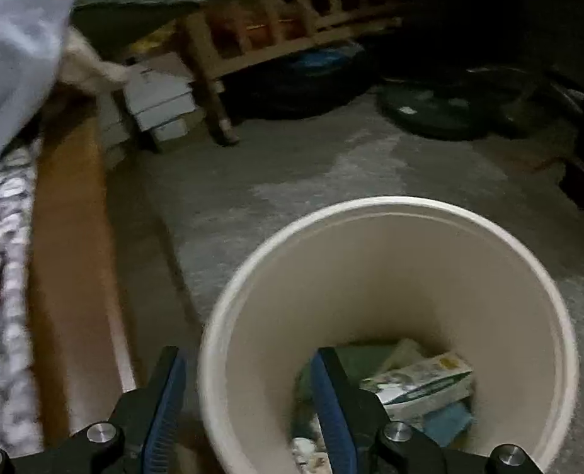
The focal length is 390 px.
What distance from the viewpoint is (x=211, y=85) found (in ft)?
3.07

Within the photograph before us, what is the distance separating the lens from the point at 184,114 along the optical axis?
1021 mm

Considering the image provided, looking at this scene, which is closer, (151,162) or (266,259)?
(266,259)

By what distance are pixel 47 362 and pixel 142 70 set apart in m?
1.13

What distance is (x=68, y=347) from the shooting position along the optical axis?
177 millimetres

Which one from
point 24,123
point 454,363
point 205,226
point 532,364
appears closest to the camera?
point 532,364

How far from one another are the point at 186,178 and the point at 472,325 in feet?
2.64

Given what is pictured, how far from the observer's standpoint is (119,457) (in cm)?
6.7

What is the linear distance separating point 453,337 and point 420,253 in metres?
0.12

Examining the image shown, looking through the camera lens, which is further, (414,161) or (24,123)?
(414,161)

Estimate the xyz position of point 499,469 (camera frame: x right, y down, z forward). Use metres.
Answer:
(0.046, 0.048, 0.063)

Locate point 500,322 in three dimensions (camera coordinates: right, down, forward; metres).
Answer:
(0.187, 0.072, 0.304)

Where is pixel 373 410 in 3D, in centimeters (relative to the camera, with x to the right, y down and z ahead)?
(2.1, 4.2, 8.8)

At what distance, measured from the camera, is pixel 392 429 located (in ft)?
0.25

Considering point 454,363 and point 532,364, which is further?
point 454,363

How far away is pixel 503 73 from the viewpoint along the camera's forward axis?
0.95 metres

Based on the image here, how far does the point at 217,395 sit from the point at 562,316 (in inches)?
9.78

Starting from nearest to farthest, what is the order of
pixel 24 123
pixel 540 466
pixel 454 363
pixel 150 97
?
pixel 540 466, pixel 24 123, pixel 454 363, pixel 150 97

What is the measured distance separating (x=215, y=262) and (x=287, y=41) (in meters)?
0.60

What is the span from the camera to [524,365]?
266mm

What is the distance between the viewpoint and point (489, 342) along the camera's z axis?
329 millimetres

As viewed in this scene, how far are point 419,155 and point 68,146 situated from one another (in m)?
0.80

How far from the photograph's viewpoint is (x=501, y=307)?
0.30 m
